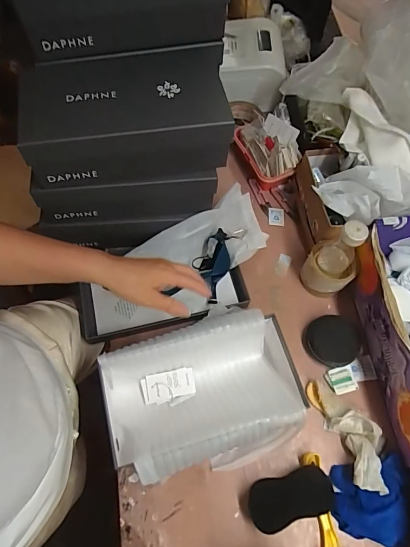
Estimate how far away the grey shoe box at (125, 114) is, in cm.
56.3
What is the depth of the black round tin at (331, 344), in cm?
66.2
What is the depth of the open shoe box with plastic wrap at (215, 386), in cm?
58.4
